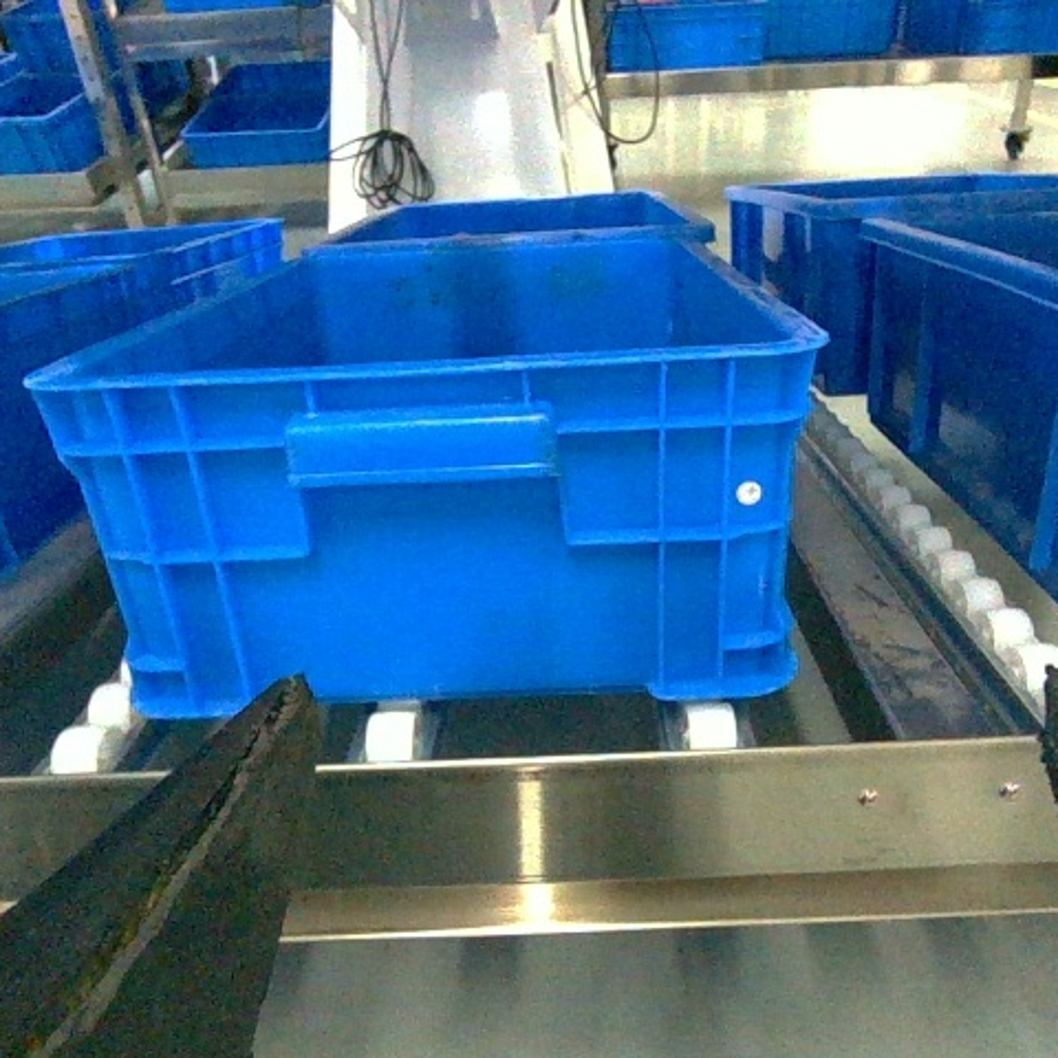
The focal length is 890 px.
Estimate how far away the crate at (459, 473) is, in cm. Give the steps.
True size ~ 29.3 cm
Opposite edges: (84, 487), (791, 461)
Size in pixels = sqrt((791 - 84)**2 + (487 - 461)**2) = 707 px
Distance from the camera = focal length * true size / size in pixels = 890 * 29.3 / 707 = 36.9 cm
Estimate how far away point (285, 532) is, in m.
0.37
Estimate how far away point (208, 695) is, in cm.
41.0
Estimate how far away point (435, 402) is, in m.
0.34
